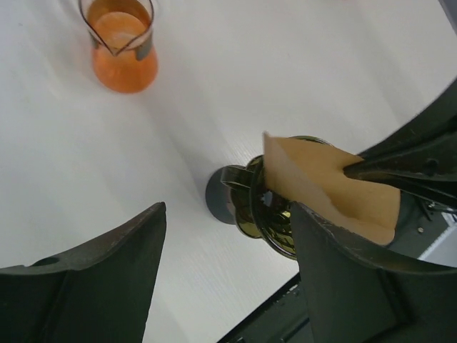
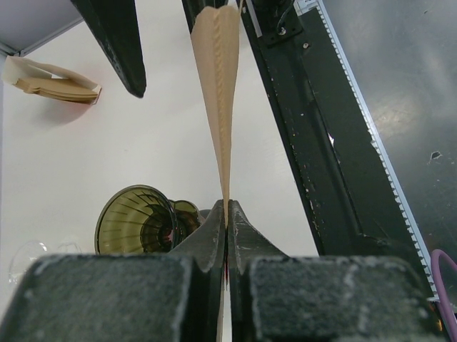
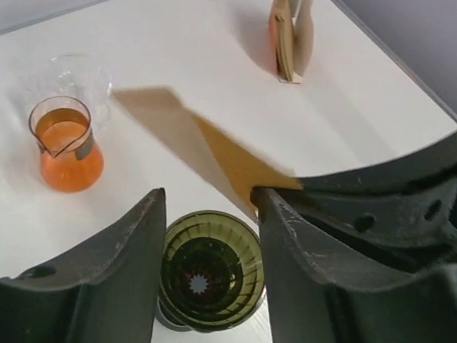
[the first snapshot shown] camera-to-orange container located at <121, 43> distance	31 centimeters.
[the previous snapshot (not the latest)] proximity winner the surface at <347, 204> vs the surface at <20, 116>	The surface at <347, 204>.
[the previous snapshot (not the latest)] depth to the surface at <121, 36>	13 centimeters.
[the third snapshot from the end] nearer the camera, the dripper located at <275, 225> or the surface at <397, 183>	The surface at <397, 183>.
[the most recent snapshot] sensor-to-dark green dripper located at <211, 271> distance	42 centimeters.
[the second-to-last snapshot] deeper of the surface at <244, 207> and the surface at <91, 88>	The surface at <91, 88>.
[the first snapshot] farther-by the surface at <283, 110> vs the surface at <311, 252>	36 centimeters.
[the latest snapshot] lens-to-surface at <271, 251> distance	12 centimeters.
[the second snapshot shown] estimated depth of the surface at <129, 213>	33 centimeters.
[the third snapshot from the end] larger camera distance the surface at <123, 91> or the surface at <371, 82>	The surface at <371, 82>.
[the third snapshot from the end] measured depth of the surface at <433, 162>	13 centimeters.
